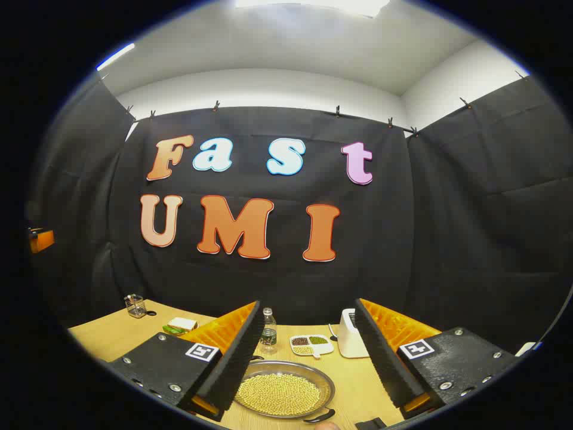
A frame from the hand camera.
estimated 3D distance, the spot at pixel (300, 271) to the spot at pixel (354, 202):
452 millimetres.
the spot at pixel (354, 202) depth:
884 millimetres.
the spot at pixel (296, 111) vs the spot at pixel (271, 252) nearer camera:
The spot at pixel (271, 252).
